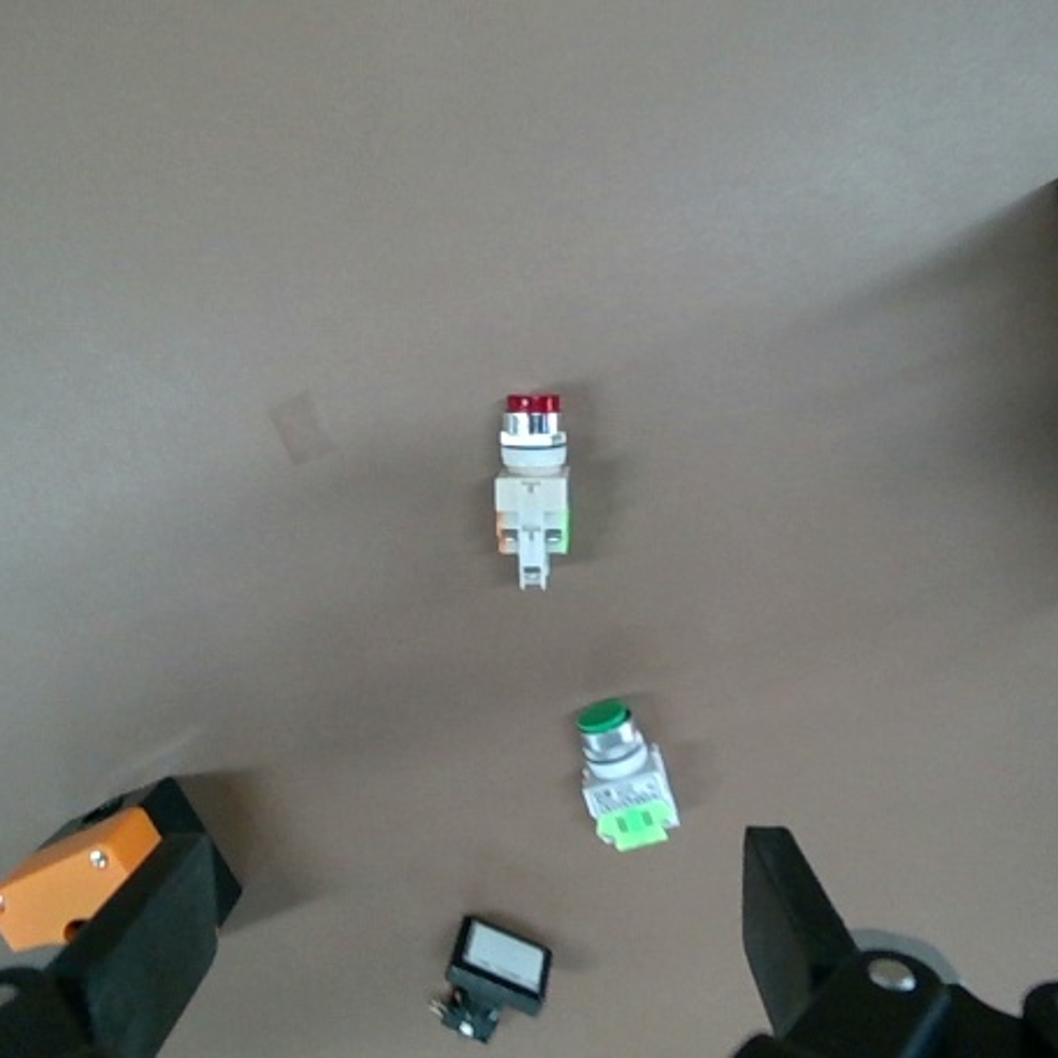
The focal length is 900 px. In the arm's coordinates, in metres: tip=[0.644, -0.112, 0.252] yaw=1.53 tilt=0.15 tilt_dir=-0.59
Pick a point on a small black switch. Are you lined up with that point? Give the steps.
Small black switch: at (495, 970)
Spot straight below the gripper: (558, 540)
Offset right in the picture ≈ -0.033 m
Offset up in the picture ≈ -0.218 m
Picture right, in the arm's axes = (cos(yaw), sin(yaw)) = (cos(1.53), sin(1.53)) = (0.041, 0.999)
Picture up, in the arm's axes = (-sin(yaw), cos(yaw)) = (-0.999, 0.041)
Move = offset right × picture right + offset up × picture up = -0.033 × (0.041, 0.999) + (-0.218) × (-0.999, 0.041) = (0.216, -0.042) m
Target = tip + move = (0.644, -0.112) + (0.216, -0.042) = (0.860, -0.154) m
Length of the move = √(0.216² + (-0.042)²) = 0.220 m
Lined up (within 0.02 m)? 0.220 ≥ 0.02, so no
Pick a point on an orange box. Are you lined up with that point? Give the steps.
Orange box: at (70, 892)
Spot straight below the gripper: (558, 540)
Offset right in the picture ≈ -0.220 m
Offset up in the picture ≈ -0.154 m
Picture right, in the arm's axes = (cos(yaw), sin(yaw)) = (cos(1.53), sin(1.53)) = (0.041, 0.999)
Picture up, in the arm's axes = (-sin(yaw), cos(yaw)) = (-0.999, 0.041)
Move = offset right × picture right + offset up × picture up = -0.220 × (0.041, 0.999) + (-0.154) × (-0.999, 0.041) = (0.145, -0.226) m
Target = tip + move = (0.644, -0.112) + (0.145, -0.226) = (0.789, -0.338) m
Length of the move = √(0.145² + (-0.226)²) = 0.269 m
Lined up (within 0.02 m)? 0.269 ≥ 0.02, so no
